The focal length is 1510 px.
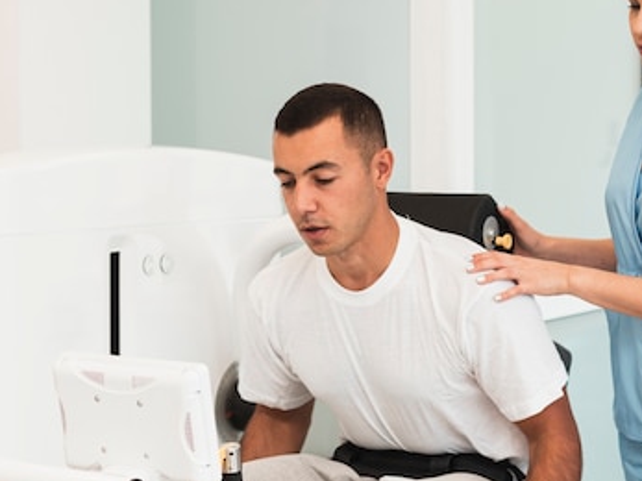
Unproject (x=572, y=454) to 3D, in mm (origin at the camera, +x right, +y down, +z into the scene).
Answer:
(331, 281, 1980)

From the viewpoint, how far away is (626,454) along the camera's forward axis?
2.19 metres

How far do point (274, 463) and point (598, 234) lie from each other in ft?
3.88

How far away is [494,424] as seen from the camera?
207cm

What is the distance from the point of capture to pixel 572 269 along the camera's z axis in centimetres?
202

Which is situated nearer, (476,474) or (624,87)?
(476,474)

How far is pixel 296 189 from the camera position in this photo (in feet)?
6.57

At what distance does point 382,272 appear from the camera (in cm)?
205

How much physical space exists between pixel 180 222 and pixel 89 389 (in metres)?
0.65

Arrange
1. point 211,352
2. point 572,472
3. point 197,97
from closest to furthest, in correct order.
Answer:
1. point 572,472
2. point 211,352
3. point 197,97

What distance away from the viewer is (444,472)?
207 centimetres

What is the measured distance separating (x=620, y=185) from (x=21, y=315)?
2.82 feet

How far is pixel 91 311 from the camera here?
2.12m

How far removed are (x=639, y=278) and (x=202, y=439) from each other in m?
0.70

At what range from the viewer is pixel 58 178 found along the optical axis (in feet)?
6.74

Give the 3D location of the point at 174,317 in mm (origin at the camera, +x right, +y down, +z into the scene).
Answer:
(-219, 115, 2267)

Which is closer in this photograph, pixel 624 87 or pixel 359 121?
pixel 359 121

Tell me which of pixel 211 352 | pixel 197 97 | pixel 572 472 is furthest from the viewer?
pixel 197 97

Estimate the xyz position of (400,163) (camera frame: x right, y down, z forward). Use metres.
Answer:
(0.14, -0.13, 2.64)

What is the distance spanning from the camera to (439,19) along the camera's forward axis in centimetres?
256

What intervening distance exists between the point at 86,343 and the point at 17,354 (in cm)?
13

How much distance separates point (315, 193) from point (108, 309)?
0.37 m

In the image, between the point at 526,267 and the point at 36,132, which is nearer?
the point at 526,267
